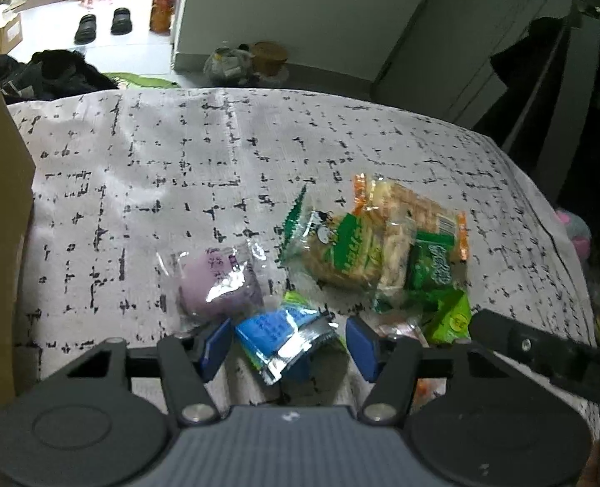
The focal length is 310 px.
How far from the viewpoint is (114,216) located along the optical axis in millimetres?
175

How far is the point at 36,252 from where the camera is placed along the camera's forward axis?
0.146m

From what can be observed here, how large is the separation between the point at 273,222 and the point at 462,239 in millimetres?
154

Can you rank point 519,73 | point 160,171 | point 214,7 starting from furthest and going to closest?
point 214,7 → point 519,73 → point 160,171

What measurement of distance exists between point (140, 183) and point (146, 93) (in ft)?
0.347

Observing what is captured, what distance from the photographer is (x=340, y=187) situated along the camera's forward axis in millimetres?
249

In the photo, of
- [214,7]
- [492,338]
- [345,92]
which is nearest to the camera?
[492,338]

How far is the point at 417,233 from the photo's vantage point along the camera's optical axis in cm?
21.4

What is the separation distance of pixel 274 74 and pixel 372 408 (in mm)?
1192

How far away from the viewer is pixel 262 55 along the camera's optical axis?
97.5 cm

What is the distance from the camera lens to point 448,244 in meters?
0.216

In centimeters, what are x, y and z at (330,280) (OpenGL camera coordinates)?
(1.9, -2.4, -19.5)

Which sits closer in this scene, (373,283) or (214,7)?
(373,283)

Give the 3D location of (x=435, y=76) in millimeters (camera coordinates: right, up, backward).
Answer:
(535, 651, -1004)

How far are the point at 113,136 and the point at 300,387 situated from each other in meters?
0.228

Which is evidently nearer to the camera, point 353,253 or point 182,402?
point 182,402

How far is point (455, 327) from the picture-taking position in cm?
18.3

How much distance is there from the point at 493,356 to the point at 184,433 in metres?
0.089

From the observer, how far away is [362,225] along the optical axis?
0.206m

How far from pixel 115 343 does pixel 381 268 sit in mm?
153

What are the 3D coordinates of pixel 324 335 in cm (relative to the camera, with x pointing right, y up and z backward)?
(1.3, -4.7, -15.4)

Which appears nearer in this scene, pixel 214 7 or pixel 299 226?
pixel 299 226

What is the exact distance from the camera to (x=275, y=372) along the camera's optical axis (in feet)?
0.445
